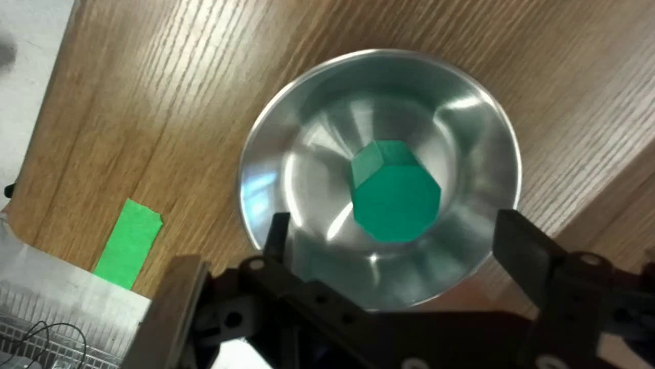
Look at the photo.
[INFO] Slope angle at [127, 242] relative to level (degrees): 1
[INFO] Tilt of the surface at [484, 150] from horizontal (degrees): 46
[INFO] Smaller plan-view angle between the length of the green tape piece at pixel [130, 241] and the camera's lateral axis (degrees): 59
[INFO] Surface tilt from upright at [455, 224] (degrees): 49
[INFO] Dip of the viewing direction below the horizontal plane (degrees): 68
